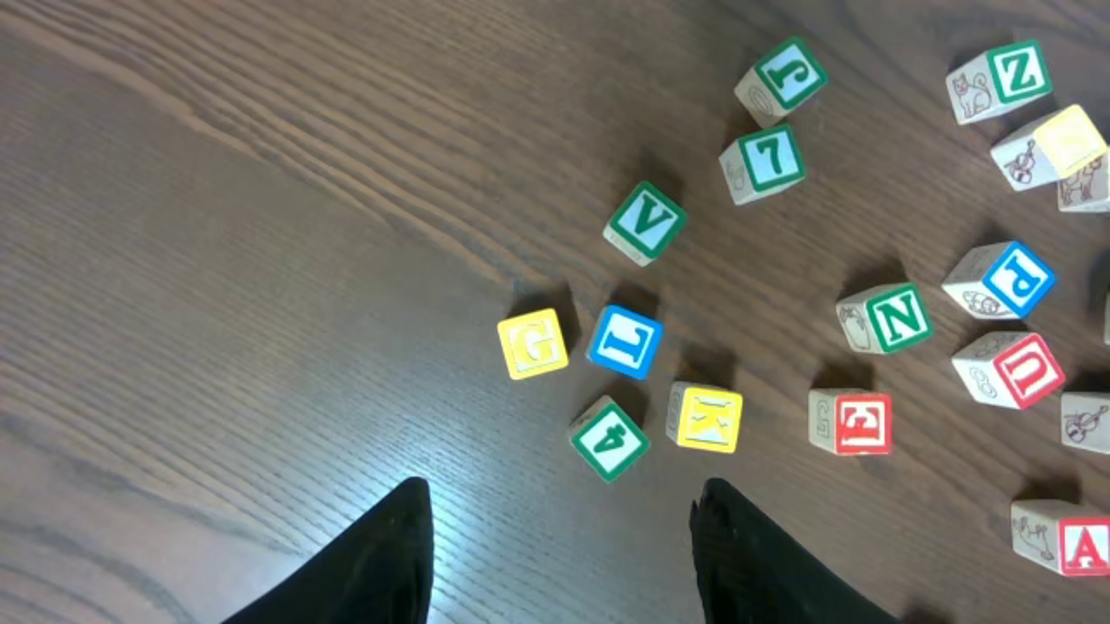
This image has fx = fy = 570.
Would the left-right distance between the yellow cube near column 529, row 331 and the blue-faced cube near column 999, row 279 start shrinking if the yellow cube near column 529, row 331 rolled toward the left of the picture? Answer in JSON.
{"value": "no"}
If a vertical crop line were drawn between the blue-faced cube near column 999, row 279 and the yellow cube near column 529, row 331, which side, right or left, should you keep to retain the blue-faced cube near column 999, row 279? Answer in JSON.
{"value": "right"}
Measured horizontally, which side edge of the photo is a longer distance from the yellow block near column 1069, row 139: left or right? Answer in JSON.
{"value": "left"}
